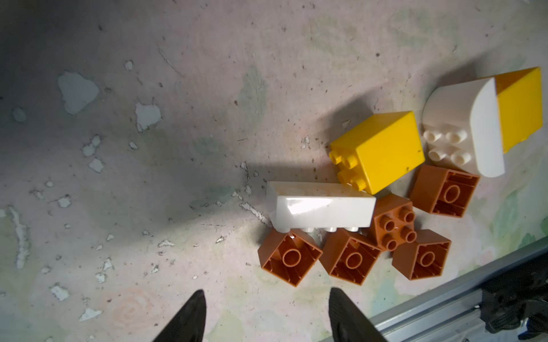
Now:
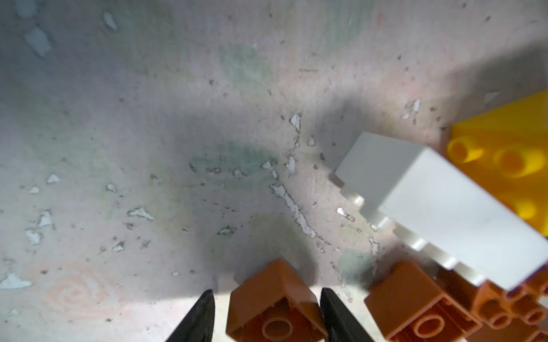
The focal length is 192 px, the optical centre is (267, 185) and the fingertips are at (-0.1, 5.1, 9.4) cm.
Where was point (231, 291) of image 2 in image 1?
[234, 279]
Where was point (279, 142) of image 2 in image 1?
[238, 179]
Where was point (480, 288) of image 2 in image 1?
[375, 229]
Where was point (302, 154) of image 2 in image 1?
[253, 182]
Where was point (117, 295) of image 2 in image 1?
[159, 304]
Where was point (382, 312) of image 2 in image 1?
[326, 260]
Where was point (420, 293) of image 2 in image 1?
[340, 241]
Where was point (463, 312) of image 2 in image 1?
[368, 245]
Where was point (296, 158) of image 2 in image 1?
[250, 185]
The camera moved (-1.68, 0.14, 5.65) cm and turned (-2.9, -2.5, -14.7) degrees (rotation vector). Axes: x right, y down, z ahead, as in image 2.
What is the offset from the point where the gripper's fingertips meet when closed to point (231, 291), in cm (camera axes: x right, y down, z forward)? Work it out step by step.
Same point in image 1: (234, 279)
Lens distortion: small
With the camera's turn undone = (234, 279) rotated by (2.9, 2.5, 14.7) degrees = (222, 257)
Parallax in y = 257 - 291 = -34 px
Pixels from centre = 257 - 185 = 72 px
Depth = (focal length · move down - pixels from centre · move ahead) / parallax = (192 · 0.14 - 72 · 5.65) / (-34) = (26.88 - 406.8) / (-34) = -379.92 / (-34) = 11.2 cm
Right of the camera ≈ -2.1 cm
Down from the camera ≈ 5.8 cm
From the fingertips = (right, down, depth) - fingertips = (-2.1, 5.8, 11.2) - (-0.1, 5.1, 9.4) = (-2.0, 0.7, 1.8) cm
Is that point where the fingertips would close? maybe
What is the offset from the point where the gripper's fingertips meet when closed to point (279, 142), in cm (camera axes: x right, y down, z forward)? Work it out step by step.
Same point in image 1: (238, 179)
Lens distortion: small
With the camera's turn undone = (238, 179) rotated by (2.9, 2.5, 14.7) degrees = (250, 163)
Parallax in x = 250 - 279 = -29 px
Pixels from centre = 250 - 267 = -17 px
Depth = (focal length · move right - pixels from centre · move ahead) / parallax = (192 · (-1.68) - (-17) · 5.65) / (-29) = (-322.56 - (-96.05)) / (-29) = -226.51 / (-29) = 7.8 cm
Right of the camera ≈ 0.5 cm
Down from the camera ≈ -1.6 cm
From the fingertips = (right, down, depth) - fingertips = (0.5, -1.6, 7.8) - (-0.1, 5.1, 9.4) = (0.6, -6.7, -1.6) cm
Is that point where the fingertips would close? no
